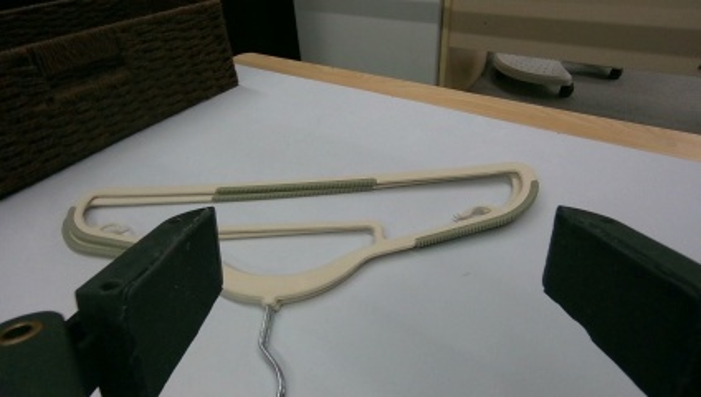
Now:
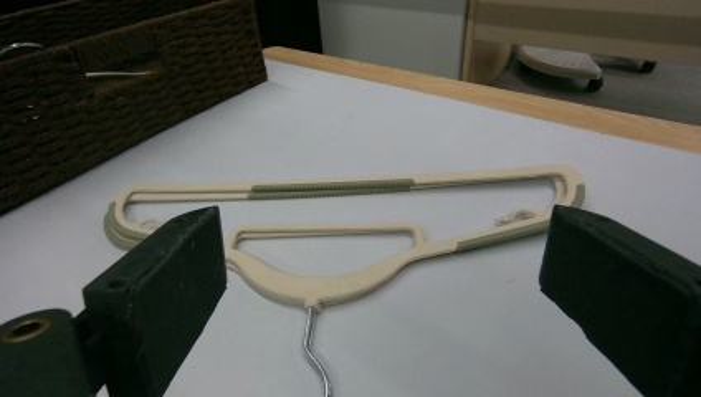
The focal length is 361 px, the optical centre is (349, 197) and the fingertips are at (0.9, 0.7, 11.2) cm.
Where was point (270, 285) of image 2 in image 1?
[228, 284]
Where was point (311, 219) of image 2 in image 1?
[274, 219]
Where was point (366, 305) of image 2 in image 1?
[324, 301]
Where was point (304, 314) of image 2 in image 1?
[261, 312]
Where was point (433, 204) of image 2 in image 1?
[395, 202]
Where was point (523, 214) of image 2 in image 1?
[480, 210]
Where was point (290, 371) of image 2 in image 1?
[244, 369]
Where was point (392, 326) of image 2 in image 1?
[349, 322]
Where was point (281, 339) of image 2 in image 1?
[238, 338]
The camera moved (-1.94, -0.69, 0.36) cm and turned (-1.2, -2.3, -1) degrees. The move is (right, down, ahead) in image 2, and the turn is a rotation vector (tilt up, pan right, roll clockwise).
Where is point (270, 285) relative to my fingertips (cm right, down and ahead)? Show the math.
Match in image 1: (228, 284)
Lens distortion: small
Corrected for the turn = (228, 284) rotated by (1.2, 2.3, 1) degrees = (243, 273)
Shift in x = 243 - 270 = -27 px
Pixels from centre = 243 - 349 = -106 px
Depth = (focal length * move right - pixels from centre * move ahead) / shift = (361 * (-1.94) - (-106) * 0.36) / (-27) = (-700.34 - (-38.16)) / (-27) = -662.18 / (-27) = 24.5 cm
Right of the camera = (x - centre x) * depth / focal length = (270 - 349) * 24.5 / 361 = -5.4 cm
Down from the camera = (y - centre y) * depth / focal length = (285 - 197) * 24.5 / 361 = 6.0 cm
From the fingertips = (right, down, depth) - fingertips = (-5.4, 6.0, 24.5) - (0.9, 0.7, 11.2) = (-6.3, 5.3, 13.3) cm
Is that point where the fingertips would close? no
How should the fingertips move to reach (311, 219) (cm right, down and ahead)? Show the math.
Match in image 1: (274, 219)
Lens distortion: small
Corrected for the turn = (274, 219) rotated by (1.2, 2.3, 1) degrees = (289, 210)
Shift in x = 289 - 311 = -22 px
Pixels from centre = 289 - 349 = -60 px
Depth = (focal length * move right - pixels from centre * move ahead) / shift = (361 * (-1.94) - (-60) * 0.36) / (-22) = (-700.34 - (-21.6)) / (-22) = -678.74 / (-22) = 30.9 cm
Right of the camera = (x - centre x) * depth / focal length = (311 - 349) * 30.9 / 361 = -3.3 cm
Down from the camera = (y - centre y) * depth / focal length = (219 - 197) * 30.9 / 361 = 1.9 cm
From the fingertips = (right, down, depth) - fingertips = (-3.3, 1.9, 30.9) - (0.9, 0.7, 11.2) = (-4.2, 1.2, 19.7) cm
Is that point where the fingertips would close? no
